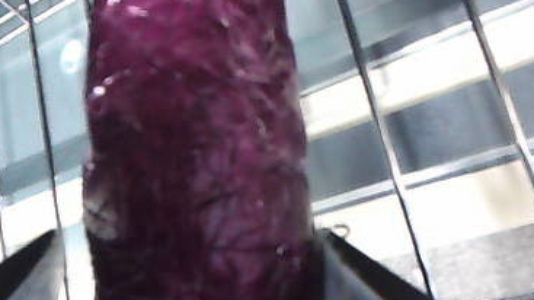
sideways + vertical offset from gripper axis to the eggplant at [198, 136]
In the plane normal to the approach direction, the tool must move to align with the eggplant at [198, 136] by 0.0 cm to the left and 3.0 cm up.
